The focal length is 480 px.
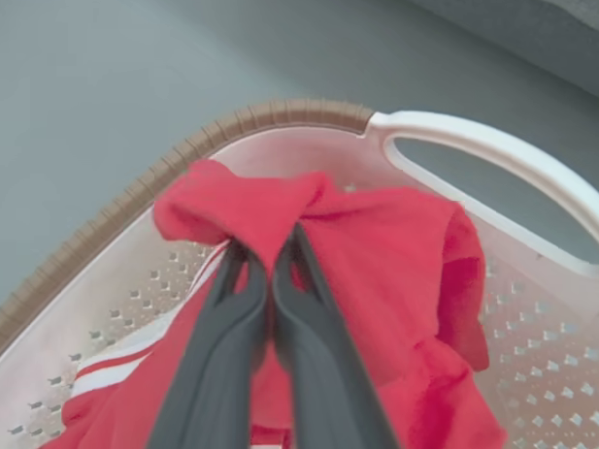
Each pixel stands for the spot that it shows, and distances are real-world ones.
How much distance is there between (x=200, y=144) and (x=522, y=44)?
231mm

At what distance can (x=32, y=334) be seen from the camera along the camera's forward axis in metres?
0.213

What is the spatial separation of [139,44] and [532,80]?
15.24 inches

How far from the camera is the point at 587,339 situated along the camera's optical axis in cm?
19.4

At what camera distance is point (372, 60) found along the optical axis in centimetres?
45.6

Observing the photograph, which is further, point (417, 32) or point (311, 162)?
point (417, 32)

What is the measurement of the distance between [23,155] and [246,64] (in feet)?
0.760

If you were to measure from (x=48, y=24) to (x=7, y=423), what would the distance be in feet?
1.437

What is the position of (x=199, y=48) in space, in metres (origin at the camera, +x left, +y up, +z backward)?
(0.104, 0.182, -0.476)

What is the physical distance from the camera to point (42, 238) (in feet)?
1.304

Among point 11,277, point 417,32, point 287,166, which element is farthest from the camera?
point 417,32

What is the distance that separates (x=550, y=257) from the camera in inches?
7.43

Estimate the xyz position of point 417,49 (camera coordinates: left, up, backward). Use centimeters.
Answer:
(-11.6, 17.1, -45.8)

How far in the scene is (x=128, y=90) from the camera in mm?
457

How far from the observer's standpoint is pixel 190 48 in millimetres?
476

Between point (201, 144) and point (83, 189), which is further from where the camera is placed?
point (83, 189)

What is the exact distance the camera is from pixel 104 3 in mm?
503

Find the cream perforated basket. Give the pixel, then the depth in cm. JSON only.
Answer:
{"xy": [589, 411], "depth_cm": 19.7}
